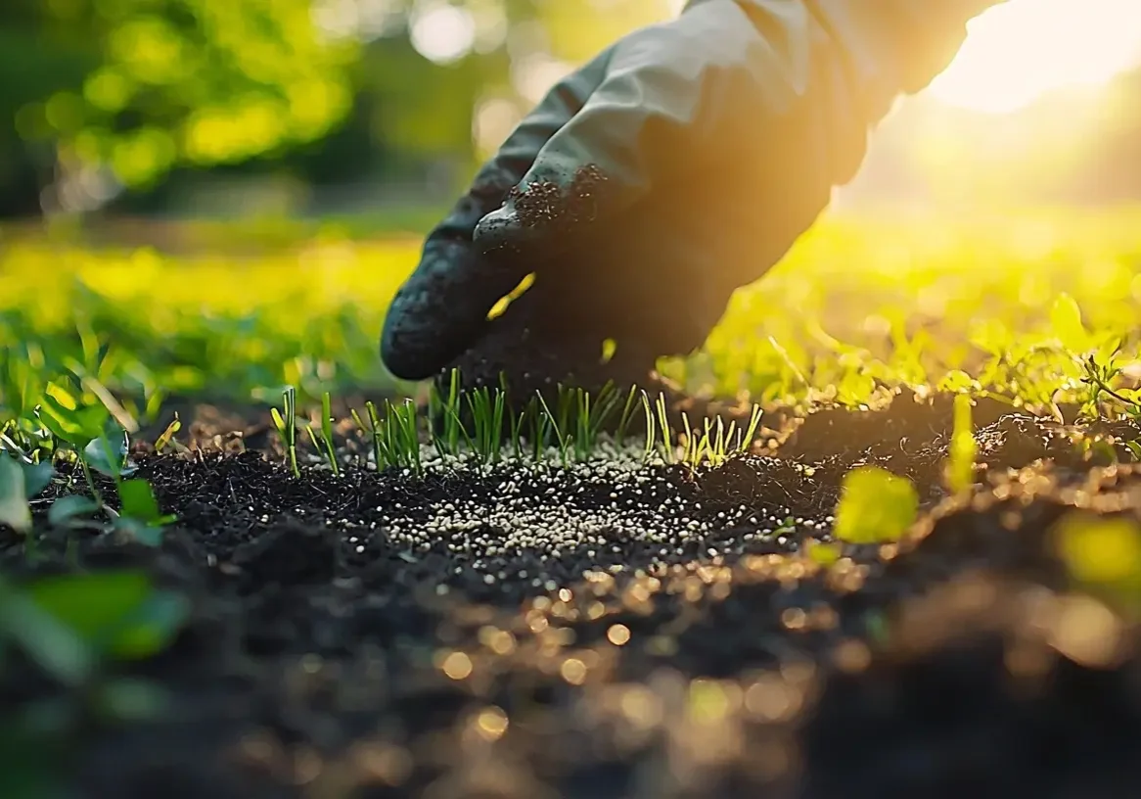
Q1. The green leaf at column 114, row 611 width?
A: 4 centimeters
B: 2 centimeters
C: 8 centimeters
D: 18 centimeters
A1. B

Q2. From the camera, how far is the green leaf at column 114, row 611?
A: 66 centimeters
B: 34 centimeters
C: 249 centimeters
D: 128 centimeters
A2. B

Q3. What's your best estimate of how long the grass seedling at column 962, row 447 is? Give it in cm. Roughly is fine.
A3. 3 centimeters

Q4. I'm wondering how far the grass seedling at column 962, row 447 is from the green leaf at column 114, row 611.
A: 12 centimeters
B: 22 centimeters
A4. B

